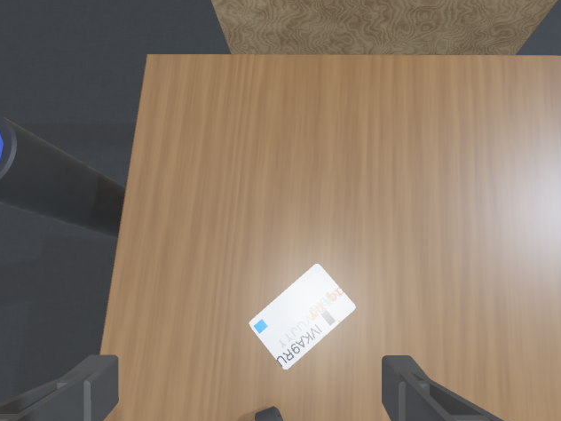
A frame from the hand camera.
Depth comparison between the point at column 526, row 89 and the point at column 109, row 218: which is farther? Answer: the point at column 109, row 218
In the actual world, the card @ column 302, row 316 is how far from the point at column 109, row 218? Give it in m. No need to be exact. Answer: 0.39 meters
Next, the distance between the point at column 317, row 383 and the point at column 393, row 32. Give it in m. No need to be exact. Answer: 0.65 meters
